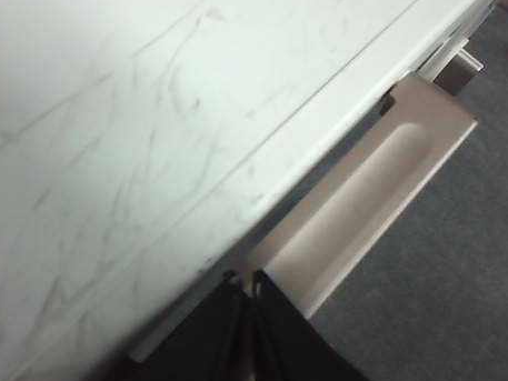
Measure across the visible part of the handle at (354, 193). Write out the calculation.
True span ≈ 2.3 cm
Edge pixels: (329, 171), (390, 225)
Span in pixels = √((390 − 329)² + (225 − 171)²) = 81 px
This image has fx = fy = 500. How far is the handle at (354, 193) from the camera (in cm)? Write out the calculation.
Depth = focal length × true span / span in pixels = 500 × 2.3 / 81 = 14.2 cm
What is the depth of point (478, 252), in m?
0.343
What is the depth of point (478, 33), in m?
0.413
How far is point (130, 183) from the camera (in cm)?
12.4
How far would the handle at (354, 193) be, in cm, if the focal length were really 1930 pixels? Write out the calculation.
Depth = focal length × true span / span in pixels = 1930 × 2.3 / 81 = 54.8 cm
